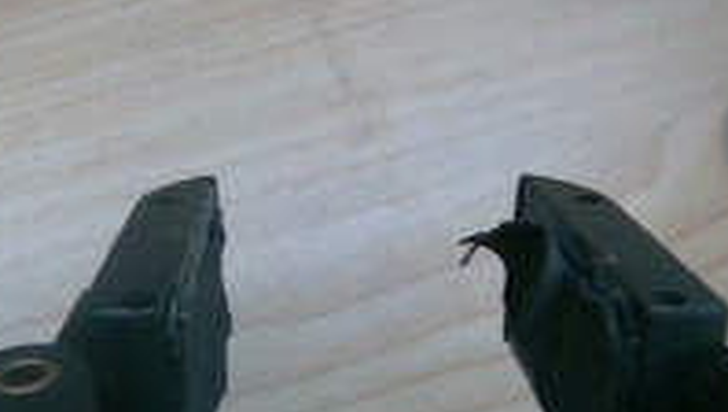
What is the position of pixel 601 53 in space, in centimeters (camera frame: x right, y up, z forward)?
(5.8, 3.8, 20.4)

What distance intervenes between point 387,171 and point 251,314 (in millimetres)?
45

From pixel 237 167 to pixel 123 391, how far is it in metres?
0.102

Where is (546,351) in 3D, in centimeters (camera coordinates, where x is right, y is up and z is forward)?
(2.2, -1.8, 10.0)

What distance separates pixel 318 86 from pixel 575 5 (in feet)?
0.235

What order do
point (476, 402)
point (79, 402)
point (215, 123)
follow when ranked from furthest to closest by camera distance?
1. point (215, 123)
2. point (476, 402)
3. point (79, 402)

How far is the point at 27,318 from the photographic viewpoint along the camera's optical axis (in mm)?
155

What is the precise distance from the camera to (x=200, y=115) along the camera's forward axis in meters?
0.182

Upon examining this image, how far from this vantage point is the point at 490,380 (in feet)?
0.533

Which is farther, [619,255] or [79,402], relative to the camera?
[619,255]

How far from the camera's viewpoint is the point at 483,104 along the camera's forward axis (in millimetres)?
193

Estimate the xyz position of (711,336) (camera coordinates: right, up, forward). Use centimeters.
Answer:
(3.4, -1.3, 7.9)

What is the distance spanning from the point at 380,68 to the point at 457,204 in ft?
0.129

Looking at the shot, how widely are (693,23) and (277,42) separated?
106 mm

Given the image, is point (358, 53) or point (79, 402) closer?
point (79, 402)

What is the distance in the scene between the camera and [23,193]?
16.7 centimetres

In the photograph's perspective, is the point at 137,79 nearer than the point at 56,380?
No

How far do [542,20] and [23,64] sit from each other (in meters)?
0.126

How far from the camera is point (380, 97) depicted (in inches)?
7.49

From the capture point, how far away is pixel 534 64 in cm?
20.0

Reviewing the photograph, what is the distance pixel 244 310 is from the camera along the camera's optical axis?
162 millimetres

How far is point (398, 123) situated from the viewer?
187mm

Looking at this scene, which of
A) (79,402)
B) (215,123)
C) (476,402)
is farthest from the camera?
(215,123)
